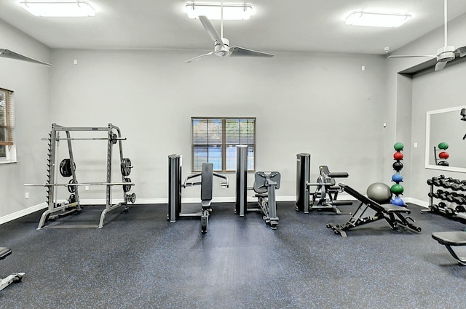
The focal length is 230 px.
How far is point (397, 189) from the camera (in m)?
4.727
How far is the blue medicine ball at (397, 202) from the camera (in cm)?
453.9
